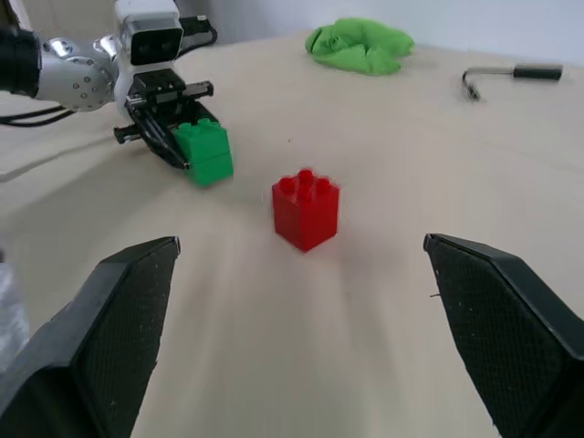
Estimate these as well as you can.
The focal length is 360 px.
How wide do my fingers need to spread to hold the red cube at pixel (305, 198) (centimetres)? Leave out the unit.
4.1

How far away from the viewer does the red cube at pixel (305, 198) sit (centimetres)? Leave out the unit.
20.9

